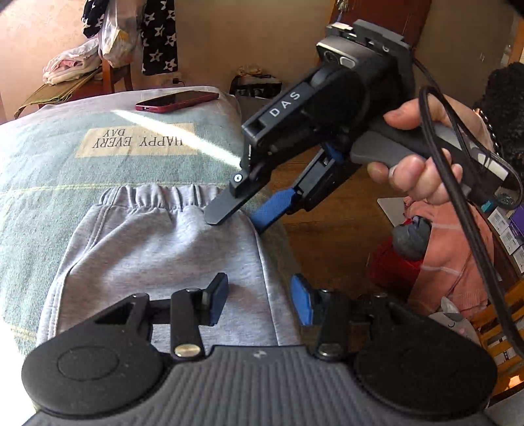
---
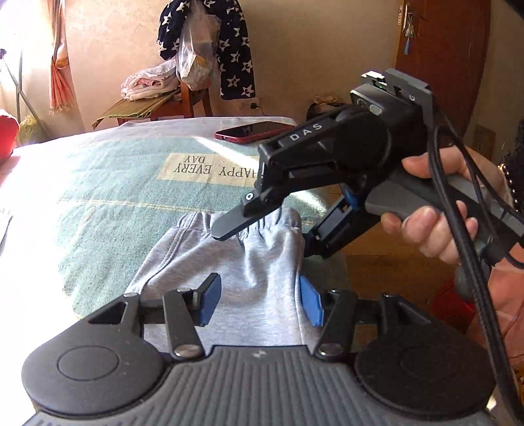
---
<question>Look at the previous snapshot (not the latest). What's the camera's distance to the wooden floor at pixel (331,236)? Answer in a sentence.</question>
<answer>The depth at the wooden floor at pixel (331,236) is 95.7 cm.</answer>
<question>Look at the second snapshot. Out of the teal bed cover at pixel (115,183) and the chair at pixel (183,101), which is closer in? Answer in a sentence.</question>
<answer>From the camera's viewpoint, the closer of the teal bed cover at pixel (115,183) and the chair at pixel (183,101) is the teal bed cover.</answer>
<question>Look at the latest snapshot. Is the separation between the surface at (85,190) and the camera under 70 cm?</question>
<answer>yep</answer>
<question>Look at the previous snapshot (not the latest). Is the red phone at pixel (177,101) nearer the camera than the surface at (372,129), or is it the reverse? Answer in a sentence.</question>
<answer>Of the two, the red phone at pixel (177,101) and the surface at (372,129), the one nearest the camera is the surface at (372,129).</answer>
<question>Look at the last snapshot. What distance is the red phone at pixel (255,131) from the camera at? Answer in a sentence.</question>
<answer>Measured from the camera, the red phone at pixel (255,131) is 41.8 cm away.</answer>
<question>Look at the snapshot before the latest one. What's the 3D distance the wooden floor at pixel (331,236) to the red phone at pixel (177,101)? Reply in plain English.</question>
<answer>Straight-line distance, the wooden floor at pixel (331,236) to the red phone at pixel (177,101): 78.0 cm.</answer>
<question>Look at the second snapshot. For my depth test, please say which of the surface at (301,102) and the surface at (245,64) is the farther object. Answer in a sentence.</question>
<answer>Depth comparison of the surface at (301,102) and the surface at (245,64): the farther is the surface at (301,102).</answer>
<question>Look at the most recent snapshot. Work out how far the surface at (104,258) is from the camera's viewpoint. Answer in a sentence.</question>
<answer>The distance from the camera to the surface at (104,258) is 20.9 cm.</answer>
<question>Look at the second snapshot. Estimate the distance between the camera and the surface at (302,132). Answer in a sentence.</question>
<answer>In camera coordinates, the surface at (302,132) has a depth of 14.3 cm.</answer>
